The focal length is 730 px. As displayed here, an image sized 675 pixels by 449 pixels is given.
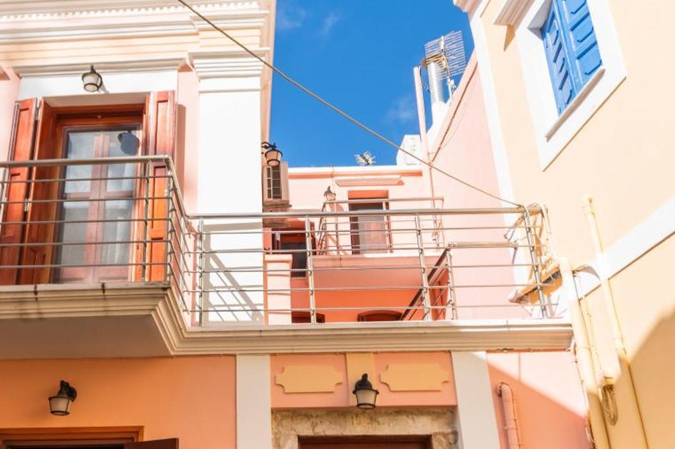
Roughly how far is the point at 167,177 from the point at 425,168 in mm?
10468

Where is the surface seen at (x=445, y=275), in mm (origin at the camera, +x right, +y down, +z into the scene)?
(1286, 642, 9287)

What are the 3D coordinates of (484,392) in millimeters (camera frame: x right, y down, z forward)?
(1085, 1279, 5715)

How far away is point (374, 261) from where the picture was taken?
1531 cm

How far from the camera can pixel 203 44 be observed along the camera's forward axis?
7033 mm

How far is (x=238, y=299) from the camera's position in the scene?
599 centimetres

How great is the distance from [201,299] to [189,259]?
1.36 feet

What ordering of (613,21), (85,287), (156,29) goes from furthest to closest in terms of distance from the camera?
(156,29) → (613,21) → (85,287)

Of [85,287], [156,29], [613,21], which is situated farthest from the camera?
[156,29]

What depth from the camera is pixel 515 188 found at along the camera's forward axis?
7289 mm

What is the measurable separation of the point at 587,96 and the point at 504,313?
2.73m

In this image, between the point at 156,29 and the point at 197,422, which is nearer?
the point at 197,422

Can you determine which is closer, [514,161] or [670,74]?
[670,74]

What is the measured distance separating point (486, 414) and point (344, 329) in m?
1.21

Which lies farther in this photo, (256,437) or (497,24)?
(497,24)

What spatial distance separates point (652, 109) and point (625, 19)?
0.78 metres

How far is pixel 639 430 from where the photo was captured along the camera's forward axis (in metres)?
5.21

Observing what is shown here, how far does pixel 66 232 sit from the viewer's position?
634cm

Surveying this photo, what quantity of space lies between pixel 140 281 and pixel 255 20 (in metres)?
3.29

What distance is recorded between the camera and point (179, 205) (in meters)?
5.57

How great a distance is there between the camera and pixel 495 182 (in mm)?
7936

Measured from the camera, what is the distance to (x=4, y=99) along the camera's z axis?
6724 mm

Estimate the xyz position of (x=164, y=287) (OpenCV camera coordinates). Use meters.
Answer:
(-1.17, 0.42, 4.80)
